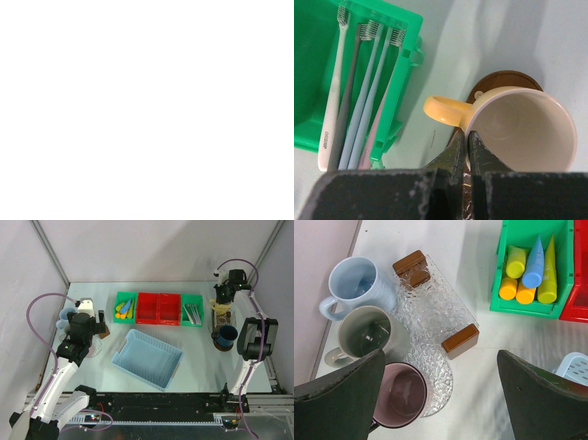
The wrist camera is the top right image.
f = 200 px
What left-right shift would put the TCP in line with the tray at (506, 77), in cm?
right: 4.6 centimetres
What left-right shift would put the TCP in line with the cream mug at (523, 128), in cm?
right: 5.5 centimetres
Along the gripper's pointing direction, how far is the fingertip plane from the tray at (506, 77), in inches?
about 3.8 inches
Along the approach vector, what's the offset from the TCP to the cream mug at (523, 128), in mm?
about 26 millimetres
